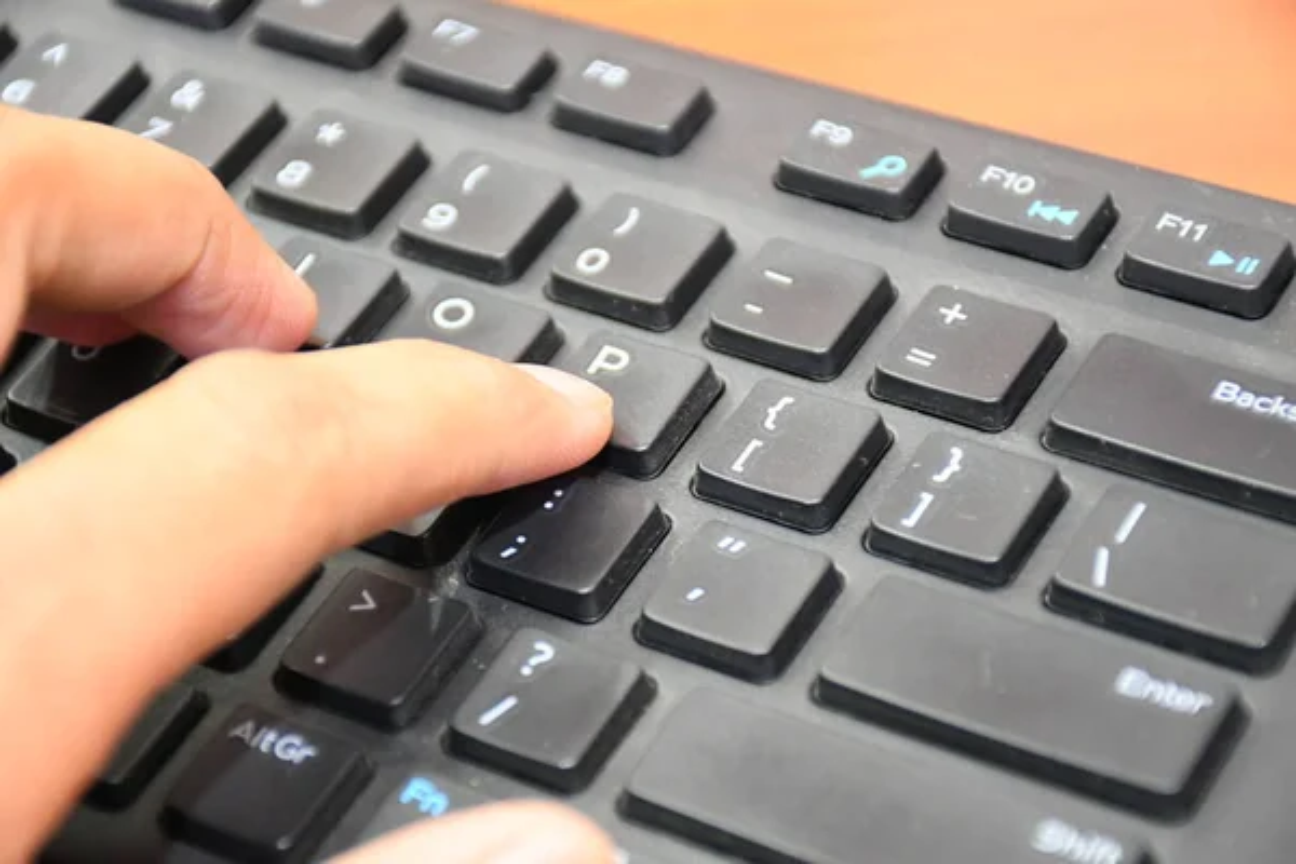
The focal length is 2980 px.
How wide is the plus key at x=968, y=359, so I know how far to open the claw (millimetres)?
Approximately 13 millimetres.
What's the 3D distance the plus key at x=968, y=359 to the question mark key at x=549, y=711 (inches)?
About 2.1 inches, straight-line.
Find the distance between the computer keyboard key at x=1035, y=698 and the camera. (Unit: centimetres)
Approximately 25.5 centimetres.
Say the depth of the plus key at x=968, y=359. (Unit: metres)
Depth: 0.279 metres.
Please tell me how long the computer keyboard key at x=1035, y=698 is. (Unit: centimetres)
3.4 centimetres end to end.
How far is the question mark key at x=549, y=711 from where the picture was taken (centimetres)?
26.0 centimetres.
